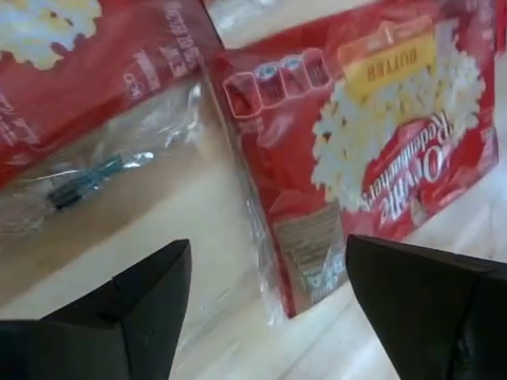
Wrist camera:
Operator: What offset, measured in the gripper's frame, separates the fingertips from the red popcorn bag near column 356, row 95? Use inches.
Robot: right by 1.4 in; up by 1.8 in; forward by 1.5 in
